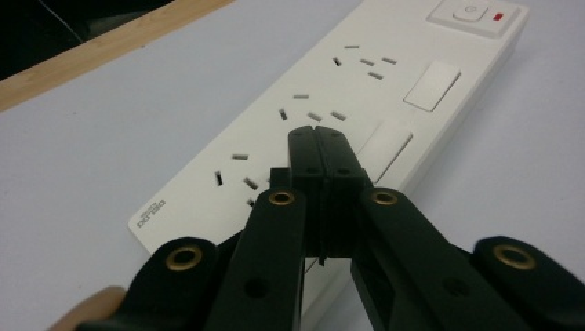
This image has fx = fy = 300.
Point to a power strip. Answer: [359, 112]
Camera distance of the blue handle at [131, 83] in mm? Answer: I don't see the blue handle anywhere in the frame.
